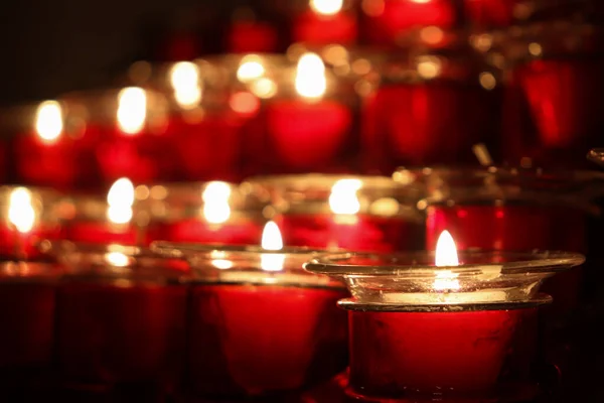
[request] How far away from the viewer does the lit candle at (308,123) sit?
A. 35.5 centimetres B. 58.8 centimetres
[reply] B
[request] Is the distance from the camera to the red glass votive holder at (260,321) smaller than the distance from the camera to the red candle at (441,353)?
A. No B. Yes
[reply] A
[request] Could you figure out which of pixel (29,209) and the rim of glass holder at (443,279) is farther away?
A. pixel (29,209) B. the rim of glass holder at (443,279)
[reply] A
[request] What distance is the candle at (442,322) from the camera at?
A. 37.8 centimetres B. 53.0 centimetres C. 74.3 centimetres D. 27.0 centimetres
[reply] A
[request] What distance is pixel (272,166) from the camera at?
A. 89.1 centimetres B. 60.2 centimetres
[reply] B
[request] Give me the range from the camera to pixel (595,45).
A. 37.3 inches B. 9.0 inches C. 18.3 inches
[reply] C
